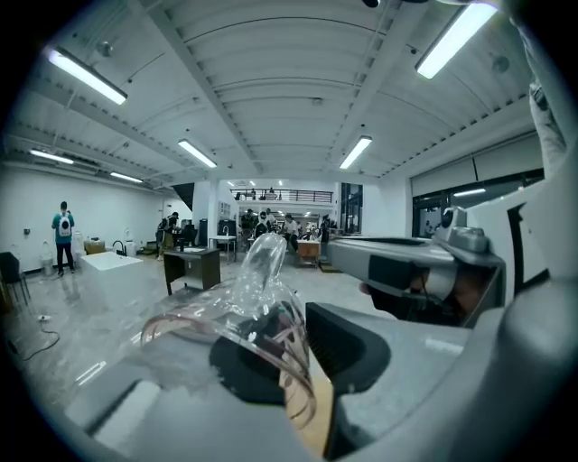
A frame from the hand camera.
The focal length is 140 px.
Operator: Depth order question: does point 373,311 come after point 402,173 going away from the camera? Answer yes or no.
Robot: no
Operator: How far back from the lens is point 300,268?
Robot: 11.8 feet
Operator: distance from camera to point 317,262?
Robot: 12.3 feet
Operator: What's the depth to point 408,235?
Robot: 8.6 feet
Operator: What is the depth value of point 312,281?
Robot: 8.9 feet
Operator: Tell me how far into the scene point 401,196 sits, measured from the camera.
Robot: 8.9 feet
